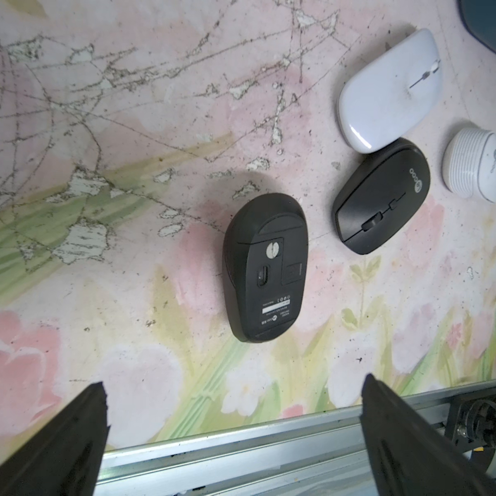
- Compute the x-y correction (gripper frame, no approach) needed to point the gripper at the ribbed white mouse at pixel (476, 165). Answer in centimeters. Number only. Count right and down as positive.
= (22, -3)
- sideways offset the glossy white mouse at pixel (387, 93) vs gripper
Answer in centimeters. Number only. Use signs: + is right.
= 11
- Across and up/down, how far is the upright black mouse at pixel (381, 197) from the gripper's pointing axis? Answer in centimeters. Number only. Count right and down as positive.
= (11, -2)
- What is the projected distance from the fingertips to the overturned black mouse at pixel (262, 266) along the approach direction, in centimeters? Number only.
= 8
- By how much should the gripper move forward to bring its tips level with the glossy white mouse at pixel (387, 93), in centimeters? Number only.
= 16
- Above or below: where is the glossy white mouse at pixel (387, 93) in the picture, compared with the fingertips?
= above
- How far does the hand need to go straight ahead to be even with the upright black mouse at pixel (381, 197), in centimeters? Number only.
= 14
